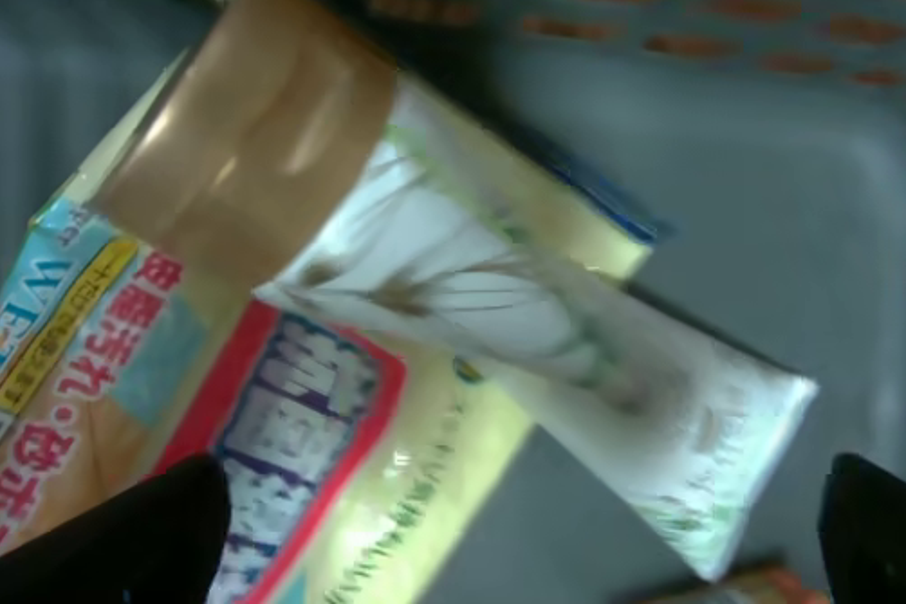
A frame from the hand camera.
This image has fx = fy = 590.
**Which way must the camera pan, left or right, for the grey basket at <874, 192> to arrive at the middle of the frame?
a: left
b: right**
b

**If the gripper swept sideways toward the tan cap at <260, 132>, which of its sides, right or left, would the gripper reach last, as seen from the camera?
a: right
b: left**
b

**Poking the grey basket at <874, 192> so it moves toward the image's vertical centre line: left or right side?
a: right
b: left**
a

